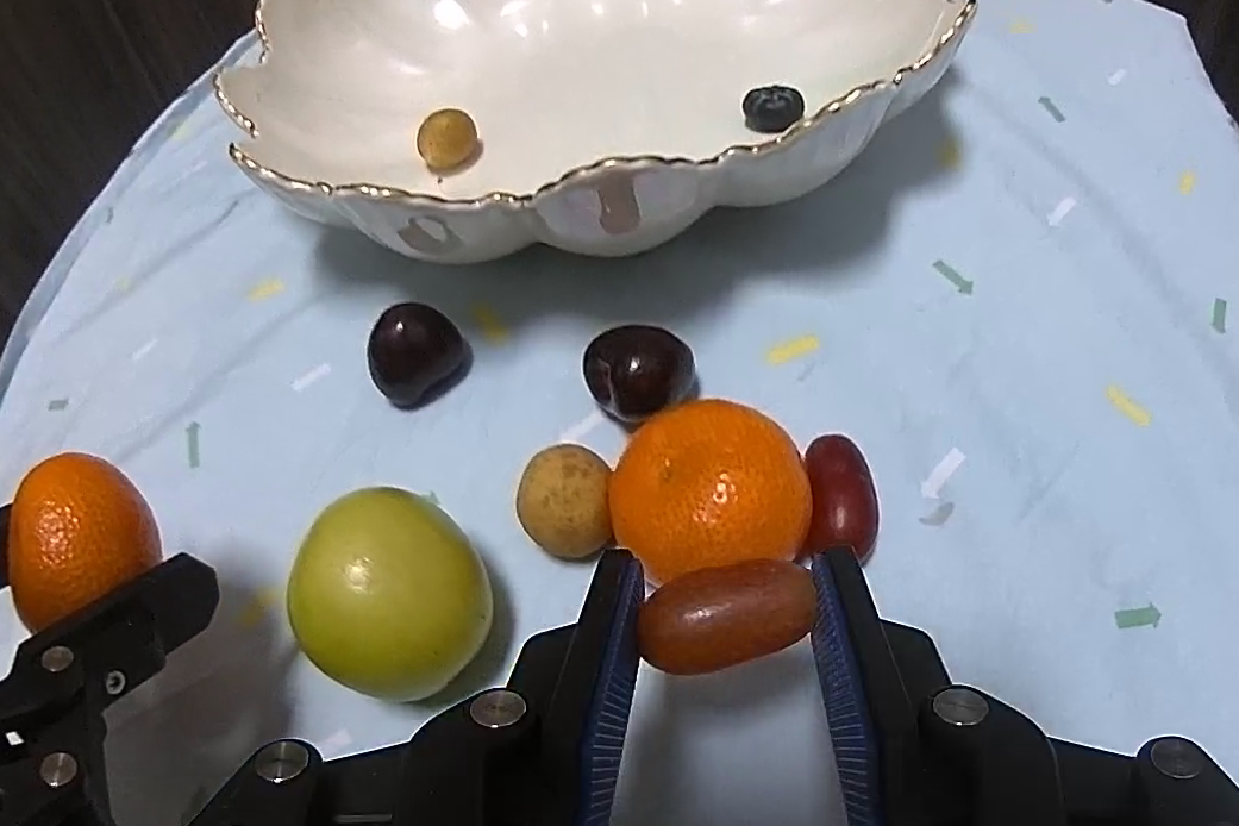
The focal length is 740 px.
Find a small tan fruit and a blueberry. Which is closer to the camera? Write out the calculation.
Small tan fruit: at (565, 483), depth: about 16.6 cm
Blueberry: at (770, 107), depth: about 24.7 cm
Compare the depths: 16.6 < 24.7
Closer: small tan fruit
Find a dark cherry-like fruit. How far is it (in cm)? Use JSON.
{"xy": [419, 355], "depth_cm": 19.7}
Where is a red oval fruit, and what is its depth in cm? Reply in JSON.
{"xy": [711, 618], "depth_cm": 11.0}
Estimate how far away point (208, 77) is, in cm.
32.4
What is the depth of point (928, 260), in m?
0.224
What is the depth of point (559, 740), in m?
0.072
